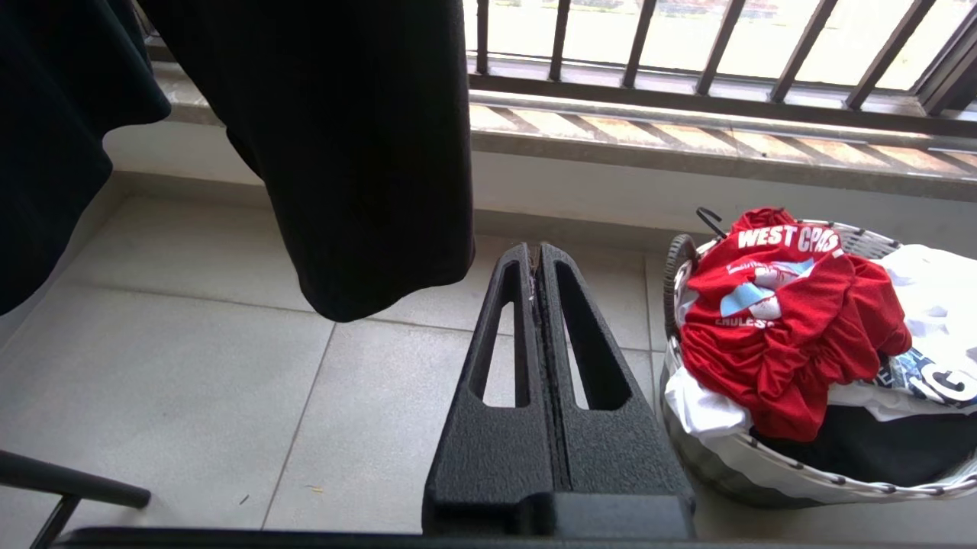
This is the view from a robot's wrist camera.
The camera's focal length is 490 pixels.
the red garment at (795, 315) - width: 20.3 centimeters
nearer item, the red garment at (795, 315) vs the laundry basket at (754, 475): the red garment
